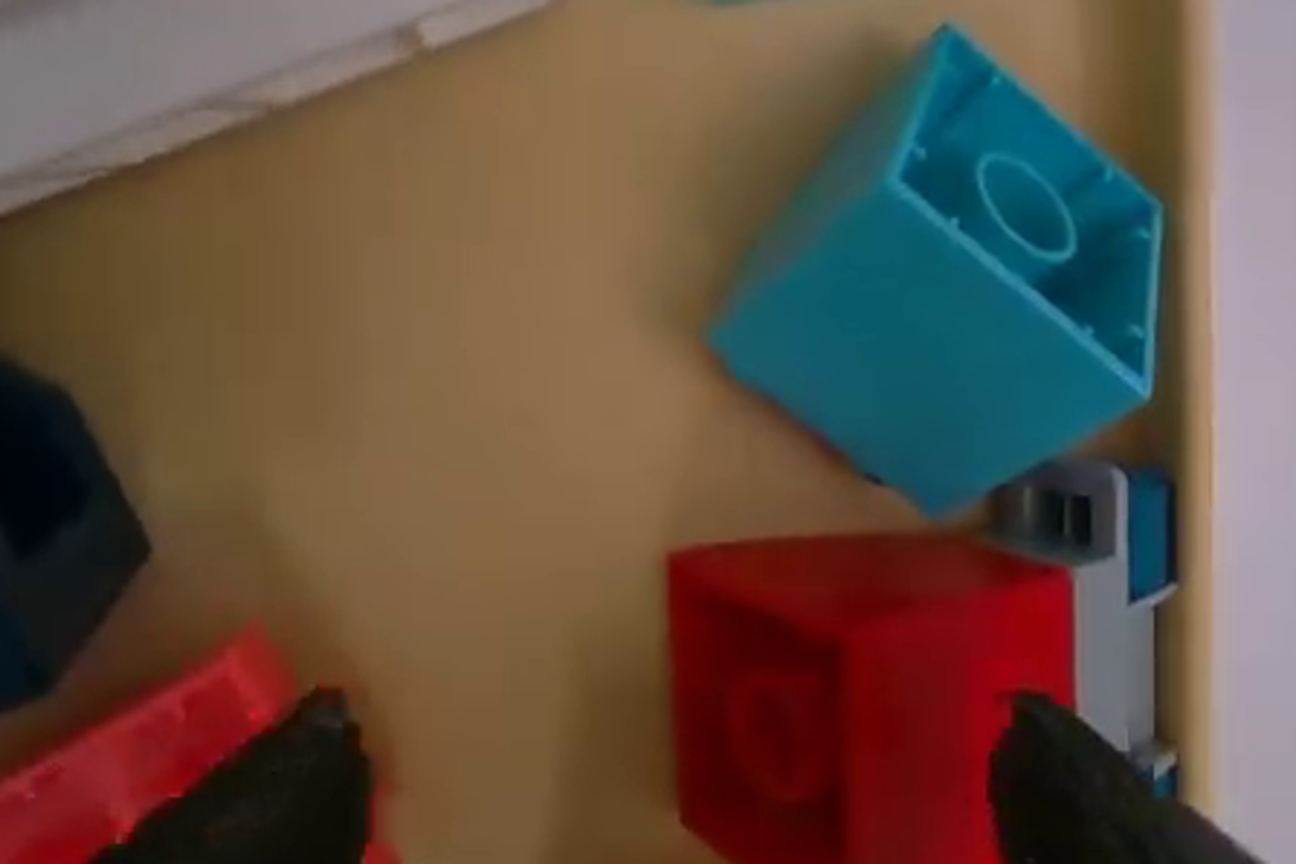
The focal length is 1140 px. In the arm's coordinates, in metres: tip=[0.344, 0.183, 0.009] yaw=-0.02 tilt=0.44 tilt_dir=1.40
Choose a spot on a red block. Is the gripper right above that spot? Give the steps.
Red block: at (891, 697)
Going straight down, the gripper lands at: (652, 640)
Gap right in the image ≈ 0.020 m
Gap up in the image ≈ 0.001 m
Image right, in the arm's axes = (cos(yaw), sin(yaw)) = (cos(-0.02), sin(-0.02)) = (1.000, -0.020)
Image up, in the arm's axes = (-sin(yaw), cos(yaw)) = (0.020, 1.000)
Move = gap right * image right + gap up * image up = 0.020 * (1.000, -0.020) + 0.001 * (0.020, 1.000) = (0.020, 0.001) m
Target = tip + move = (0.344, 0.183) + (0.020, 0.001) = (0.364, 0.184) m
Distance to move = sqrt(0.020^2 + 0.001^2) = 0.02002 m
Lined up (within 0.02 m)? 0.02002 >= 0.02, so no
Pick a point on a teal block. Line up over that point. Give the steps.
Teal block: at (949, 291)
Going straight down, the gripper lands at: (652, 640)
Gap right in the image ≈ 0.025 m
Gap up in the image ≈ 0.039 m
Image right, in the arm's axes = (cos(yaw), sin(yaw)) = (cos(-0.02), sin(-0.02)) = (1.000, -0.020)
Image up, in the arm's axes = (-sin(yaw), cos(yaw)) = (0.020, 1.000)
Move = gap right * image right + gap up * image up = 0.025 * (1.000, -0.020) + 0.039 * (0.020, 1.000) = (0.026, 0.038) m
Target = tip + move = (0.344, 0.183) + (0.026, 0.038) = (0.370, 0.221) m
Distance to move = sqrt(0.026^2 + 0.038^2) = 0.046 m
Lined up before moving (within 0.02 m)? 0.046 >= 0.02, so no
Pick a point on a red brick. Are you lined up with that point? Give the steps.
Red brick: at (39, 859)
Going straight down, the gripper lands at: (652, 640)
Gap right in the image ≈ -0.063 m
Gap up in the image ≈ -0.017 m
Image right, in the arm's axes = (cos(yaw), sin(yaw)) = (cos(-0.02), sin(-0.02)) = (1.000, -0.020)
Image up, in the arm's axes = (-sin(yaw), cos(yaw)) = (0.020, 1.000)
Move = gap right * image right + gap up * image up = -0.063 * (1.000, -0.020) + (-0.017) * (0.020, 1.000) = (-0.063, -0.016) m
Target = tip + move = (0.344, 0.183) + (-0.063, -0.016) = (0.281, 0.167) m
Distance to move = sqrt((-0.063)^2 + (-0.016)^2) = 0.065 m
Lined up (within 0.02 m)? 0.065 >= 0.02, so no
